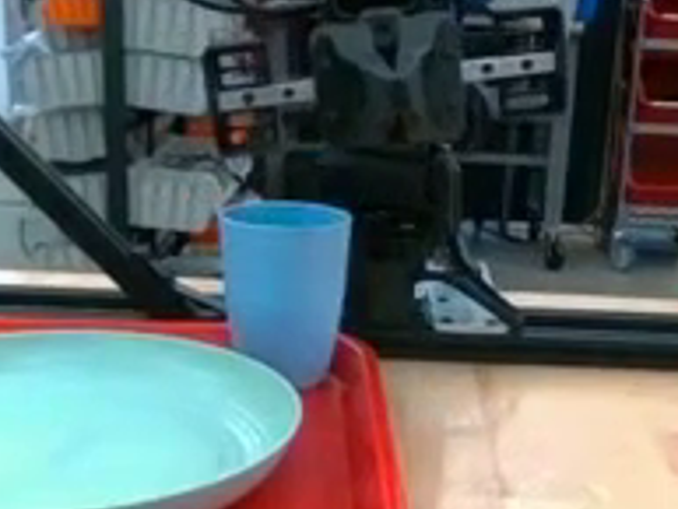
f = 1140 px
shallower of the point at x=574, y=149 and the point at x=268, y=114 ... The point at x=268, y=114
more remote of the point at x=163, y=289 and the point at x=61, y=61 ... The point at x=61, y=61
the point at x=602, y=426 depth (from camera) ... 24.7 inches
